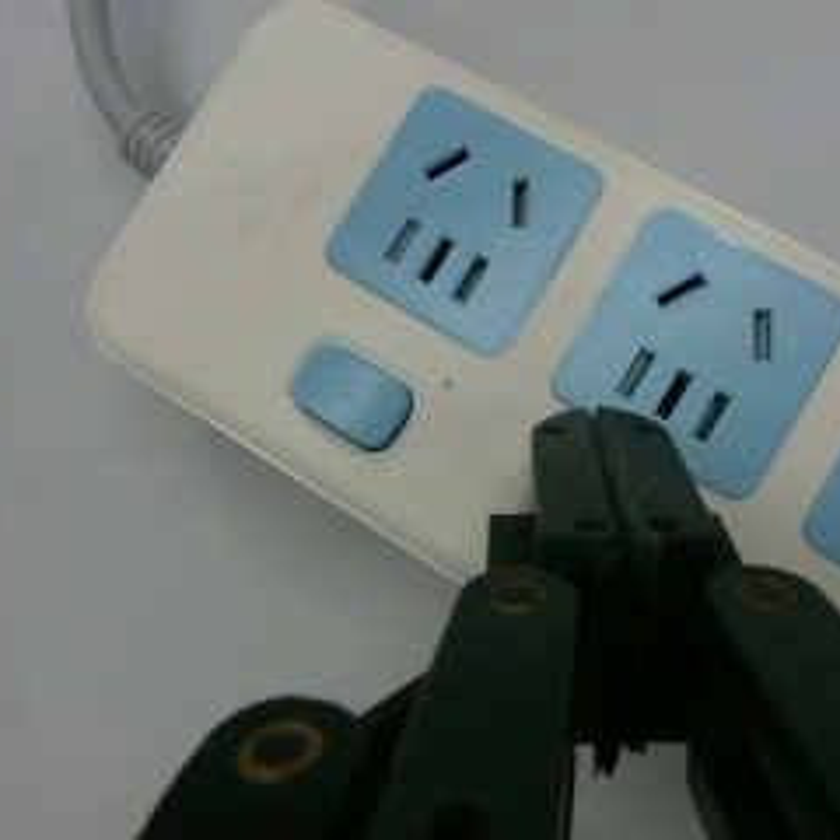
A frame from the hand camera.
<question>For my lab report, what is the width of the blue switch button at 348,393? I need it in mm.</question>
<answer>11 mm</answer>
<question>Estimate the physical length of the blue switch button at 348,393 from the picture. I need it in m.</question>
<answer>0.018 m</answer>
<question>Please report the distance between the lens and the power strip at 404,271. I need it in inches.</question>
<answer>4.7 in</answer>
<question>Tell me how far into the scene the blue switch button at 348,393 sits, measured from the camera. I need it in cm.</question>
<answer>11.6 cm</answer>
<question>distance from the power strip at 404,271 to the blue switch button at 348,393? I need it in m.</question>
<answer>0.021 m</answer>
